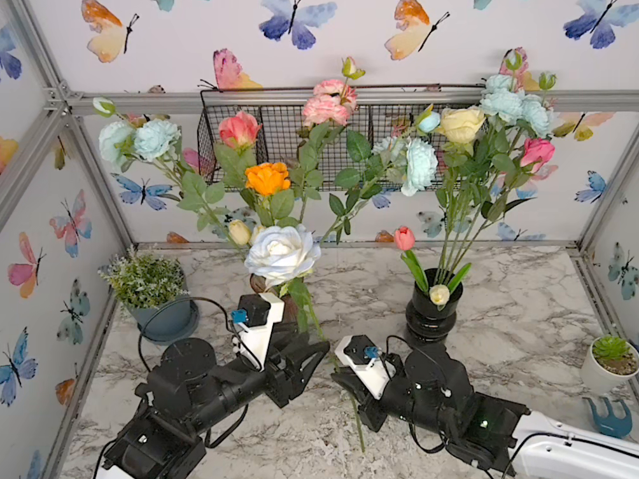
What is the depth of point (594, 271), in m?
1.242
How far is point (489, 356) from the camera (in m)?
1.027
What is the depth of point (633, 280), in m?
1.083
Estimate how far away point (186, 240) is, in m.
1.272
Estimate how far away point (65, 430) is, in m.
0.970
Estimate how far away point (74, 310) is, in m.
1.043
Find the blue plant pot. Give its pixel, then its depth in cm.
(163, 327), 101.7 cm
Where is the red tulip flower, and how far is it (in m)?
(405, 238), 0.823 m
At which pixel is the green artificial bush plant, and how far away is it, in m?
(144, 280), 0.933 m
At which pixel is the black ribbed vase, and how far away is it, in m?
(421, 309), 0.939 m
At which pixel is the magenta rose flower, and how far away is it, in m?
(537, 151), 0.782 m
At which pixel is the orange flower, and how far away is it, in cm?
(266, 179), 81.4 cm
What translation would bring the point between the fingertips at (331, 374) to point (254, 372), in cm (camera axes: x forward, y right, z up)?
-15.3, -9.4, 3.0
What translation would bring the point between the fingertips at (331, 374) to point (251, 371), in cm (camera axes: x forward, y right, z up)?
-15.4, -9.9, 3.2
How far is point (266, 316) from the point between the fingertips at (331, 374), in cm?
21.7
